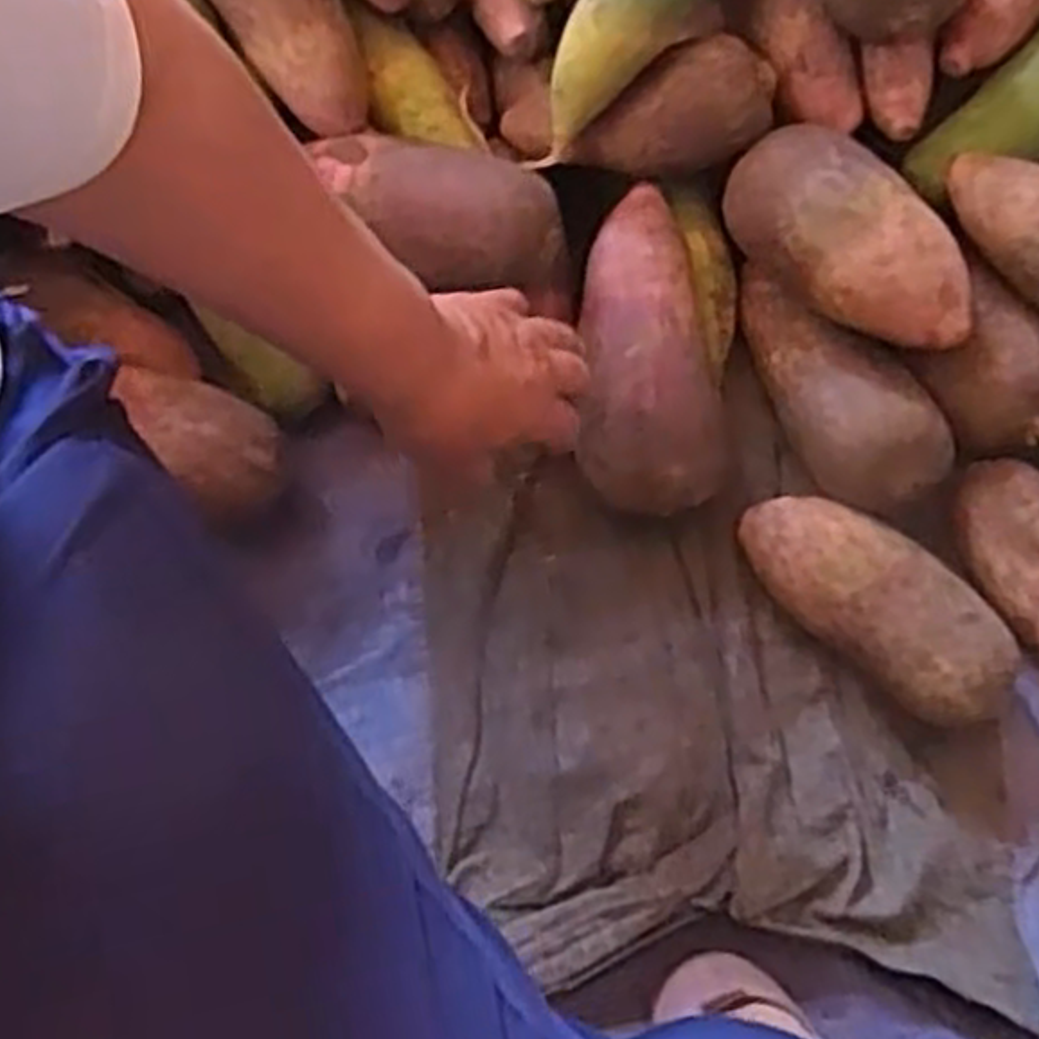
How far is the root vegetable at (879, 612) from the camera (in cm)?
70.1
